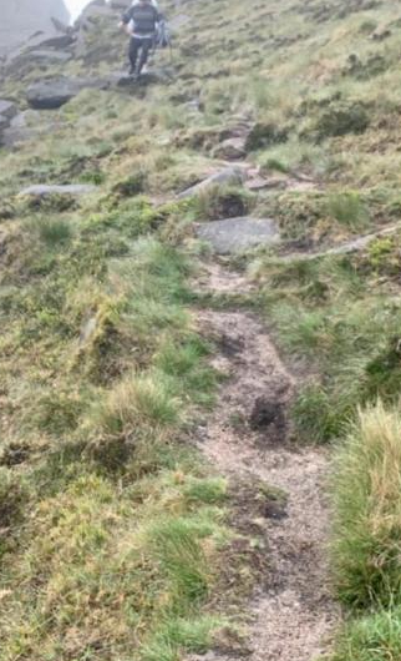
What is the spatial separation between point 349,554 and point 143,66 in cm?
2815

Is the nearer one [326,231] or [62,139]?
[326,231]

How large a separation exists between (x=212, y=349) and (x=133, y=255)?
3074 millimetres

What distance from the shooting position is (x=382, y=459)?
441 centimetres

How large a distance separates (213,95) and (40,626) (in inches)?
791

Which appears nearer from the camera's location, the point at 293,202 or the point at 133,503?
the point at 133,503

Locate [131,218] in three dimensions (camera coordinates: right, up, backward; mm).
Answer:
(-1151, 1827, -11724)

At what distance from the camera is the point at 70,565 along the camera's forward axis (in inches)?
183

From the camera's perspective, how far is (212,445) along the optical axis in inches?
232

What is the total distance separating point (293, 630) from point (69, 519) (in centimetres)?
203

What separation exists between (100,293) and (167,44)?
77.4 ft

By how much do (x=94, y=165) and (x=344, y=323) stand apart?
11.5 m

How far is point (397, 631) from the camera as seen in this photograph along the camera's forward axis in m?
3.24

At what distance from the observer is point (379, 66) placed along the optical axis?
16805mm

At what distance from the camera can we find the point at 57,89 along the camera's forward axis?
30775 mm

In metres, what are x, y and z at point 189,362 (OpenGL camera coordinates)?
(-0.11, -0.33, -7.10)

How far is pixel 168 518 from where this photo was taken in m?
4.71

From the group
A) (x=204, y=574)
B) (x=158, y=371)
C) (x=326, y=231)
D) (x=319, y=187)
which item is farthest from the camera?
(x=319, y=187)

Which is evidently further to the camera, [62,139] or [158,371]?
[62,139]

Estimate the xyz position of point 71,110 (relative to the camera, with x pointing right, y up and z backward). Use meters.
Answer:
(-4.95, 8.36, -27.44)

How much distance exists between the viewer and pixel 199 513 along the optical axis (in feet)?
15.7

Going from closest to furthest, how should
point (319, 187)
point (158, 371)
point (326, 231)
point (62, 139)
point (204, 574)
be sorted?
point (204, 574), point (158, 371), point (326, 231), point (319, 187), point (62, 139)

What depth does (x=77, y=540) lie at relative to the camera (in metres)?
4.87
